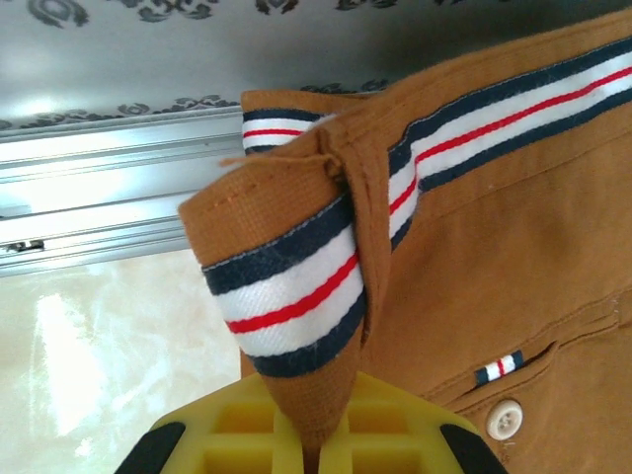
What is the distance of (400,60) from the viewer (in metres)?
0.173

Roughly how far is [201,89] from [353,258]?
0.431 feet

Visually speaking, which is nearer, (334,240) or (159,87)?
(334,240)

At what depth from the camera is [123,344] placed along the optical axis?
0.146 meters

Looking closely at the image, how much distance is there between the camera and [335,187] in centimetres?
6.3

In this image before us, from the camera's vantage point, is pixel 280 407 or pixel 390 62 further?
pixel 390 62

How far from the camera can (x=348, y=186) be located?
65 mm

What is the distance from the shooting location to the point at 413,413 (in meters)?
0.068

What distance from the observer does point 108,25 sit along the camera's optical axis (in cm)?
11.2

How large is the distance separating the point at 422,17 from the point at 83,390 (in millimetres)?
185

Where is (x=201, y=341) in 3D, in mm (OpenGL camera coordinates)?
(-42, -39, -151)

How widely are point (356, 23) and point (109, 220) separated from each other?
0.389 feet

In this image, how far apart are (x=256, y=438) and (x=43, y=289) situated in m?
0.121

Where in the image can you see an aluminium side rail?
[109, 188]

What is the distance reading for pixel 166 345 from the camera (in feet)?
0.486

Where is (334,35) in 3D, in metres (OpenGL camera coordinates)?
(0.009, 0.075, -0.141)

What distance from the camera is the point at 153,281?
0.484 feet

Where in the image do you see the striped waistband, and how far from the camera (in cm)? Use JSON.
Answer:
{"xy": [291, 296], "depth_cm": 5.8}
